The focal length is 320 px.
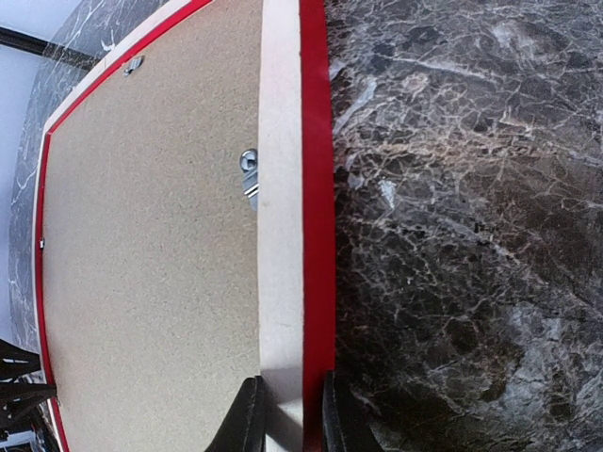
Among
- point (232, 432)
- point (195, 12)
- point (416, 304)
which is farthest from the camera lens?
point (195, 12)

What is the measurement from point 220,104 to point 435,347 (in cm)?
11.4

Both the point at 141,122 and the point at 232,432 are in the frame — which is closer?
the point at 232,432

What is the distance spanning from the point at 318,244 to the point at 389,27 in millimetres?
79

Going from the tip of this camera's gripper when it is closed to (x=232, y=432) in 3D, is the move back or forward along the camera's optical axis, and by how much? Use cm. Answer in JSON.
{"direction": "back", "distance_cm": 3.1}

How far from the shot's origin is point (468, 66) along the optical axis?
0.264 feet

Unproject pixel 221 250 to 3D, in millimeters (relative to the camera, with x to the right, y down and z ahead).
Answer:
(-26, 9, 114)

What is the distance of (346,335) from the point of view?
99 mm

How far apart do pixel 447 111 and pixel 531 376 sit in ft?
0.266

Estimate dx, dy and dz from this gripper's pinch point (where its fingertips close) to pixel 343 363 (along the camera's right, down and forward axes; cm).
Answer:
(1.6, -0.7, 0.5)

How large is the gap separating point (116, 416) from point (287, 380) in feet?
0.527

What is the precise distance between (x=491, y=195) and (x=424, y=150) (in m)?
0.024

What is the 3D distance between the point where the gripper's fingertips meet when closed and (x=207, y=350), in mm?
41

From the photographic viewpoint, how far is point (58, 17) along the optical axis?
0.432 m

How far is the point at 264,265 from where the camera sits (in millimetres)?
89

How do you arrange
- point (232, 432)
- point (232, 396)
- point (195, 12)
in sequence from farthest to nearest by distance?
point (195, 12) → point (232, 396) → point (232, 432)

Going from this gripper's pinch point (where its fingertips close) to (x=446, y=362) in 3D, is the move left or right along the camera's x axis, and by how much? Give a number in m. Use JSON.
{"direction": "right", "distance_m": 0.044}

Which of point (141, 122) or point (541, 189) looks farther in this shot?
point (141, 122)

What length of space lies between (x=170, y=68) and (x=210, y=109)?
48mm

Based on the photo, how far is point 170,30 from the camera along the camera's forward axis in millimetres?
150

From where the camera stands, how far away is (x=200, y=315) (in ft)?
0.391

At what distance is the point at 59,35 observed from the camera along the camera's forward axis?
407mm

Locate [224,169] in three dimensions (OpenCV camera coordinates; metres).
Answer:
(-0.025, -0.021, 0.116)

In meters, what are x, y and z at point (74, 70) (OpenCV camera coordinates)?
(-0.259, -0.186, 0.291)

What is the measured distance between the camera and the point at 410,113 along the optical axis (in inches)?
3.58

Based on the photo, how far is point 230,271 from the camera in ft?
0.366
